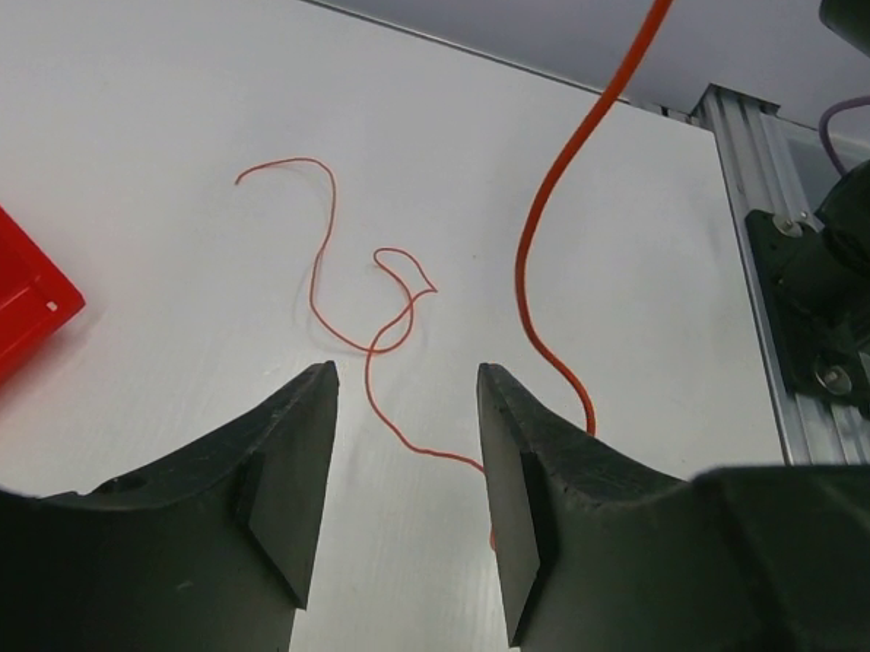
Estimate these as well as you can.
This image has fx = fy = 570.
- Before grasping the glossy plastic red bin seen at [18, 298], should you move the gripper right? Answer yes or no.
- No
- The glossy plastic red bin: still ahead of the fingertips after they advance 6 centimetres in the direction they face? Answer yes or no.
- Yes
